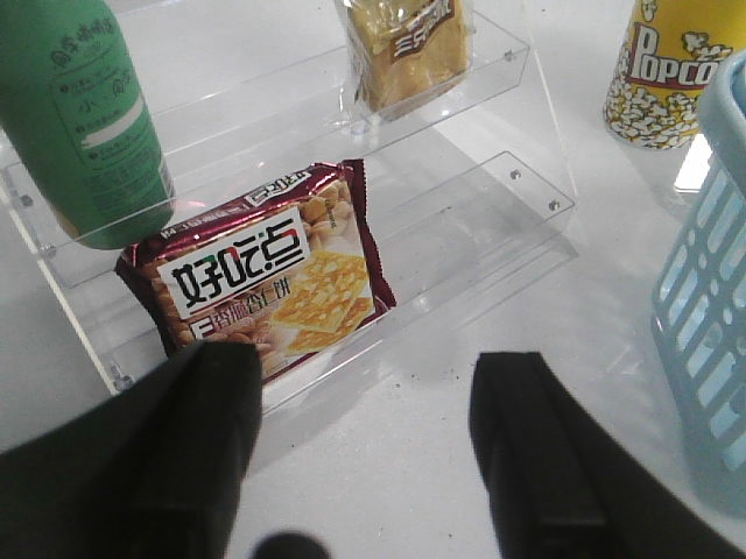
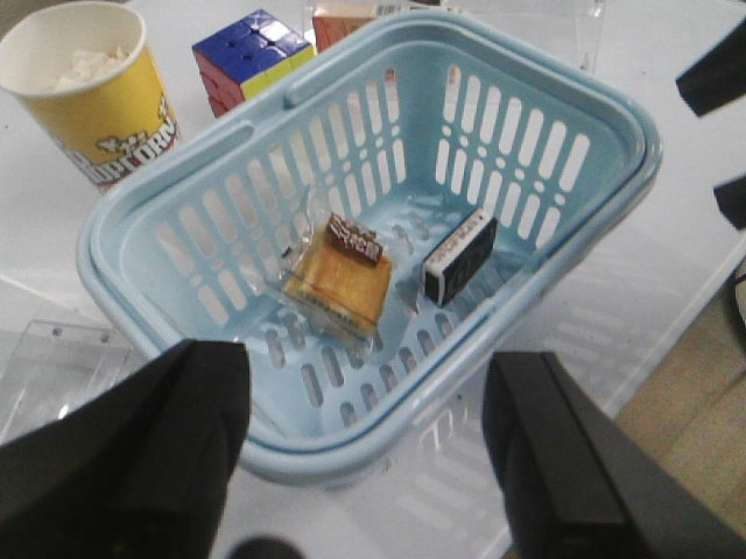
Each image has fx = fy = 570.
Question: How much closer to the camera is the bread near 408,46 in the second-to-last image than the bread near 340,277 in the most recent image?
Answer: 9.2 centimetres

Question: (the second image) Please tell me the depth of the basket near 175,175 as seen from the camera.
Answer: Roughly 36.1 centimetres

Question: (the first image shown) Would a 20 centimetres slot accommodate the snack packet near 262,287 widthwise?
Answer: Yep

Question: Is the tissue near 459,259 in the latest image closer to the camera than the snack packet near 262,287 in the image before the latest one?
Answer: Nope

